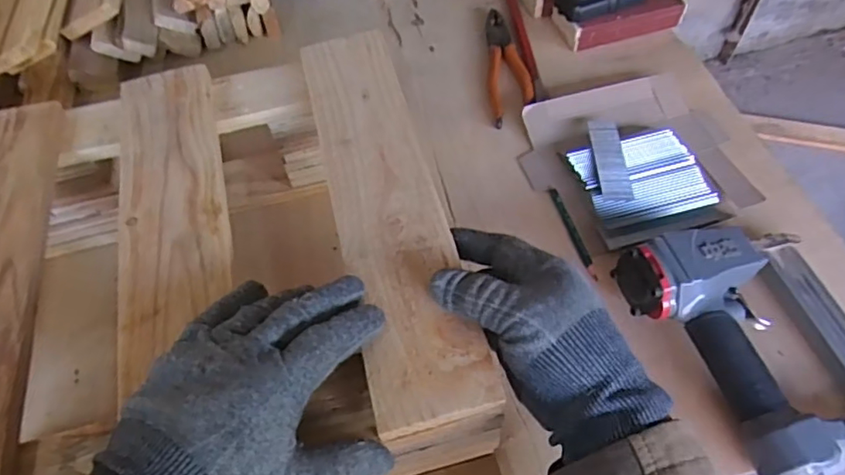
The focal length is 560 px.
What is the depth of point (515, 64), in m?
0.658
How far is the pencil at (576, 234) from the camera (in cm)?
53.2
